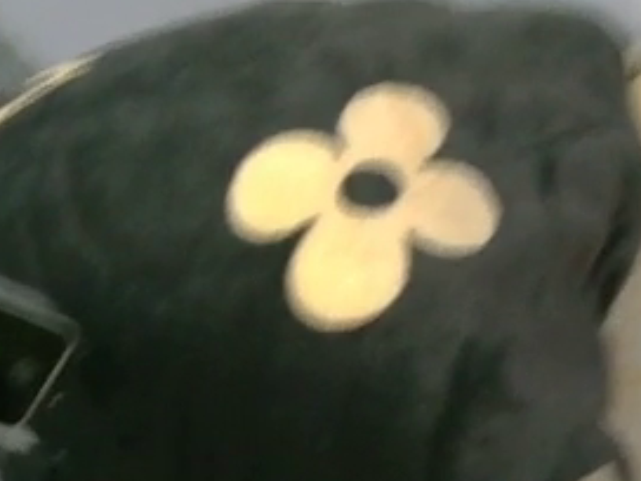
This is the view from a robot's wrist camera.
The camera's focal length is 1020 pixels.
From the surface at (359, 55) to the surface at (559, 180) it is 100 millimeters.
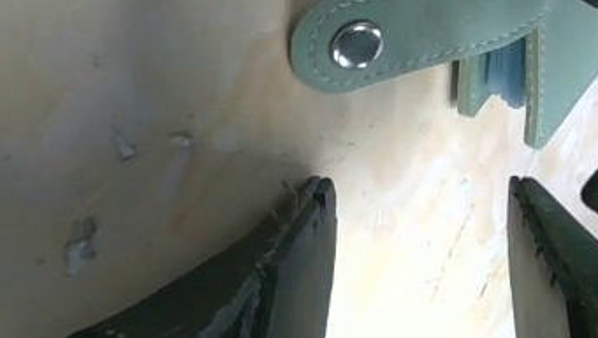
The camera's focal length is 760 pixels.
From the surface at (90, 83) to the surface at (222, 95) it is 24 millimeters.
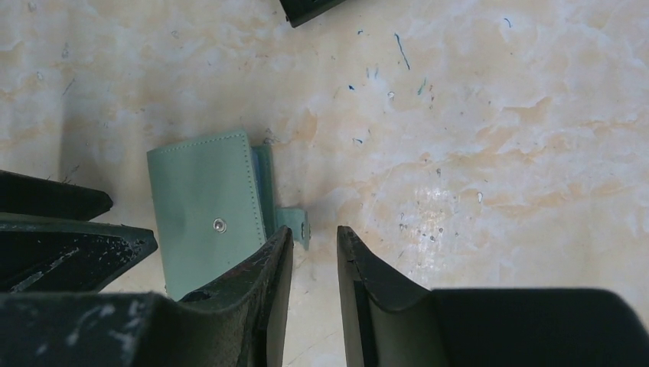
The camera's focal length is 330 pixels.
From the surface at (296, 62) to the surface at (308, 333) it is 179 millimeters.
